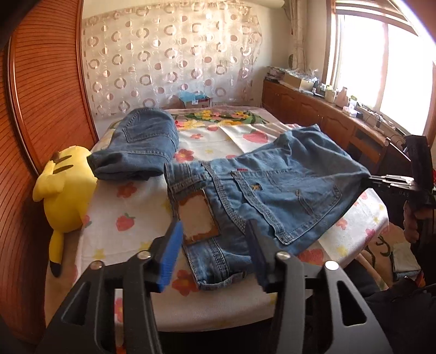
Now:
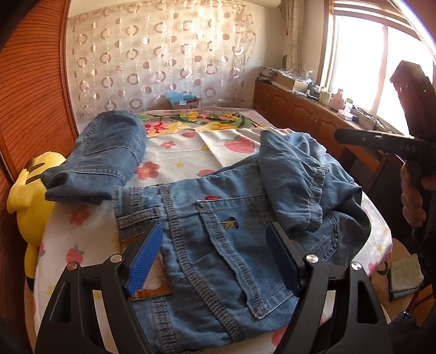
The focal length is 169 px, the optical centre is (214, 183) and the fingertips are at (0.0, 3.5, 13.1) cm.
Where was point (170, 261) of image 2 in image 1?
[217, 208]
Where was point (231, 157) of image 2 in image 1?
[250, 146]
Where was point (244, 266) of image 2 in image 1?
[269, 211]
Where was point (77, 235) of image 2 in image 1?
[126, 205]
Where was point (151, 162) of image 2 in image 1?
[185, 150]
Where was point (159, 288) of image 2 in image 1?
[209, 231]
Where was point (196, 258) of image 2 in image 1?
[236, 205]
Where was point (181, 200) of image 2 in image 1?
[219, 170]
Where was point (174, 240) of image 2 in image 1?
[218, 192]
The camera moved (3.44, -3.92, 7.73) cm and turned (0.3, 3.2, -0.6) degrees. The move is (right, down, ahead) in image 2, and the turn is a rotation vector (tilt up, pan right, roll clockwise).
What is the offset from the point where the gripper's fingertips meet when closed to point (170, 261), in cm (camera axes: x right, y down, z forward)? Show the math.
Same point in image 1: (217, 208)
Lens distortion: too large to triangulate
Depth by eye: about 15.0 cm
Right of the camera: about -4.3 cm
Down from the camera: about 7.6 cm
Offset = (right, down, depth) - fingertips = (-4.3, 7.6, 15.0) - (0.0, 3.5, 13.1) = (-4.3, 4.1, 1.9) cm
Is that point where the fingertips would close? no
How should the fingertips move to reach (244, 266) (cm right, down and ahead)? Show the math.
Same point in image 1: (269, 211)
Lens distortion: too large to triangulate
Depth by eye: about 14.9 cm
Right of the camera: about 2.9 cm
Down from the camera: about 8.1 cm
Offset = (right, down, depth) - fingertips = (2.9, 8.1, 14.9) - (0.0, 3.5, 13.1) = (2.9, 4.6, 1.8) cm
Is that point where the fingertips would close? no
